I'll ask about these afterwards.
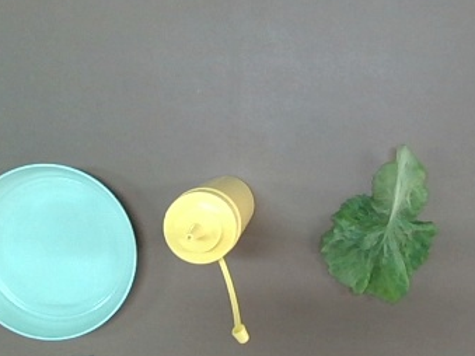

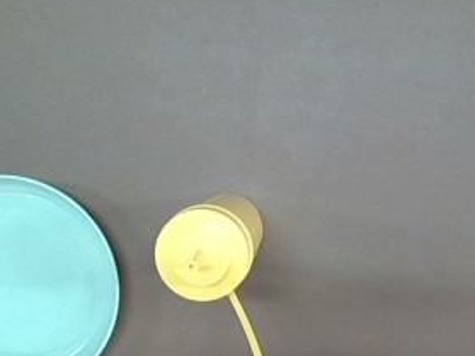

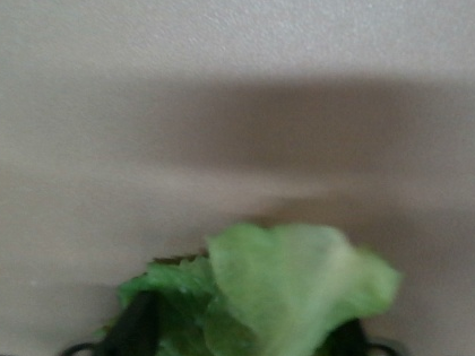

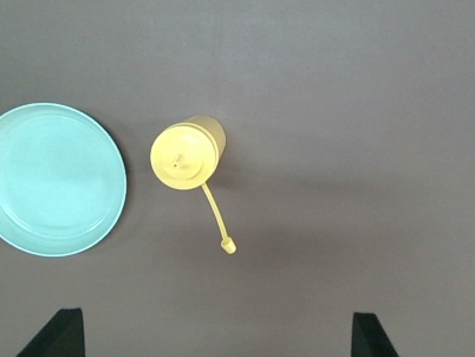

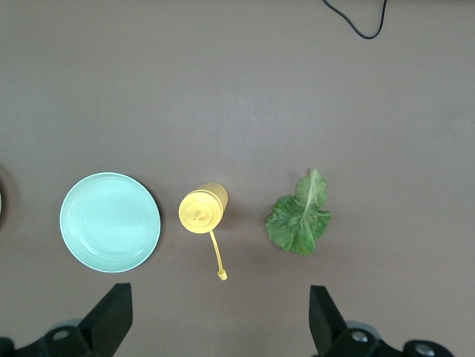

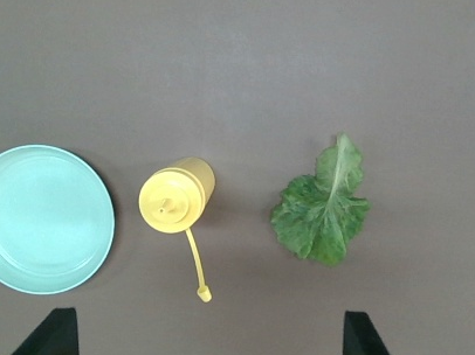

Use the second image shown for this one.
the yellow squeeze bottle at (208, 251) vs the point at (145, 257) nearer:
The yellow squeeze bottle at (208, 251)
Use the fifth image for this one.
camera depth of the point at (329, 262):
602 millimetres
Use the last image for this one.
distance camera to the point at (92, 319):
632 millimetres
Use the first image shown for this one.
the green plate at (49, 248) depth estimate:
641 millimetres
